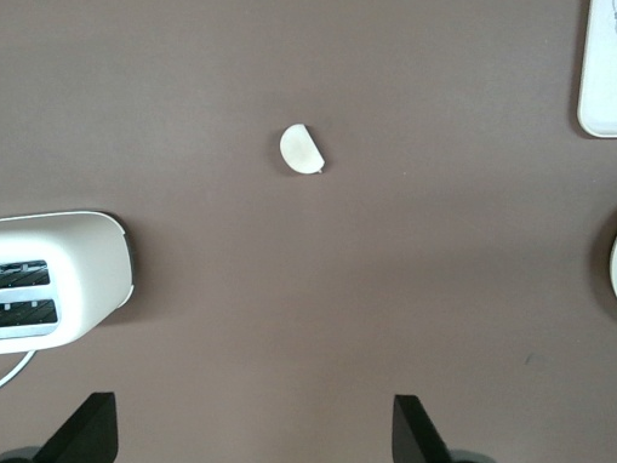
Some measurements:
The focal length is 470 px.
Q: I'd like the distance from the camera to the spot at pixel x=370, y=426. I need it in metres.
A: About 0.680 meters
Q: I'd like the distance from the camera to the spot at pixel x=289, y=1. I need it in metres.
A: About 0.580 meters
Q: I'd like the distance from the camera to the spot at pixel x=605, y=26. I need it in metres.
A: About 0.596 meters
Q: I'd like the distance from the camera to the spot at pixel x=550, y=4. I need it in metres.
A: About 0.594 meters
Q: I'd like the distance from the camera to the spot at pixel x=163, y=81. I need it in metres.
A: About 0.588 meters
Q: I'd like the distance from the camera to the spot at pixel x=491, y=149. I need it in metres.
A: About 0.620 meters
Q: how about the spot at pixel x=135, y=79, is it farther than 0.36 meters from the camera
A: Yes
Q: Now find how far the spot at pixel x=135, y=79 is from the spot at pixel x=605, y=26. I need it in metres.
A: About 0.584 meters
